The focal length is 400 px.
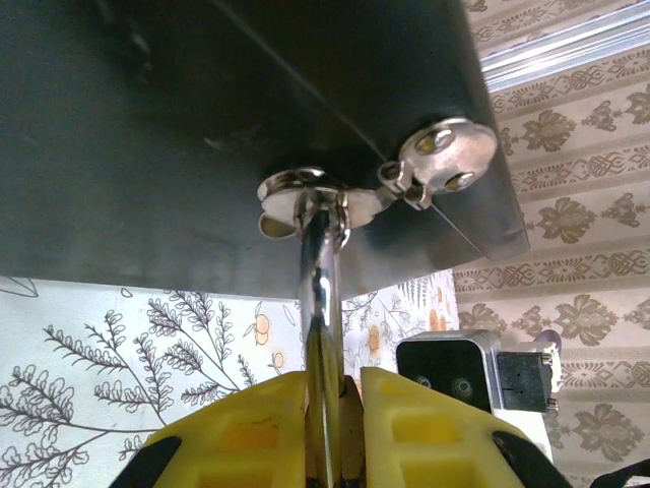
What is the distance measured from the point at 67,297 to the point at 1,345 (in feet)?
0.060

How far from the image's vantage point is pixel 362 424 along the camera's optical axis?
0.238ft

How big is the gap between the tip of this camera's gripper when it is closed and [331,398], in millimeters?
26

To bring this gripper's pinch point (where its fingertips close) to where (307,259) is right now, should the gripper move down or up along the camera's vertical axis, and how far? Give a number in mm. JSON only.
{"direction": "up", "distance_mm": 32}

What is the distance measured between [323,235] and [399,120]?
0.023m

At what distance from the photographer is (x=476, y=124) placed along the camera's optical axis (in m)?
0.066

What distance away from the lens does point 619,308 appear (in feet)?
1.691

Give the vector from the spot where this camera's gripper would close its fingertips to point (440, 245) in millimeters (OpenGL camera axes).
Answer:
(36, 34, -38)

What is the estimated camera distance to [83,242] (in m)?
0.087

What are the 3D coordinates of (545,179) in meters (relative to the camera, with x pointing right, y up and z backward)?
(0.324, 0.097, -0.586)

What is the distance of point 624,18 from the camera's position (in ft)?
1.787

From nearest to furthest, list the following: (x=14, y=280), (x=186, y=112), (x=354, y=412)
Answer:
(x=186, y=112) < (x=354, y=412) < (x=14, y=280)

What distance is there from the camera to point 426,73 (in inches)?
2.15

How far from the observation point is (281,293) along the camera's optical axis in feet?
0.522

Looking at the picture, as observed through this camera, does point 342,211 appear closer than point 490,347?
Yes

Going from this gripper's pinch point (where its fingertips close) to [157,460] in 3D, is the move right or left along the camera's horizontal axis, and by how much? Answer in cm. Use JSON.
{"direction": "left", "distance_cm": 2.7}

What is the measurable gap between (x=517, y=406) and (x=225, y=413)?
13.5cm

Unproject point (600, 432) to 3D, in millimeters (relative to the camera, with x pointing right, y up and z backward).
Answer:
(348, -240, -501)

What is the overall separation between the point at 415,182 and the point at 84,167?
5.8 centimetres

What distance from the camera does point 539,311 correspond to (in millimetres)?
559

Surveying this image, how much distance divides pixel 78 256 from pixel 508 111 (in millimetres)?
674

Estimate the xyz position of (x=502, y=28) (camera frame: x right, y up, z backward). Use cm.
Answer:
(25.1, 31.1, -56.6)

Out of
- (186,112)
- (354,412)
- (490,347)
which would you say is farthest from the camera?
(490,347)

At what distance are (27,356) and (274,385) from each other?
6.6 centimetres

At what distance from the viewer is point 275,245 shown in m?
0.109

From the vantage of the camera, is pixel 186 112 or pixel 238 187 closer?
pixel 186 112

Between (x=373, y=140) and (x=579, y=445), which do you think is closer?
(x=373, y=140)
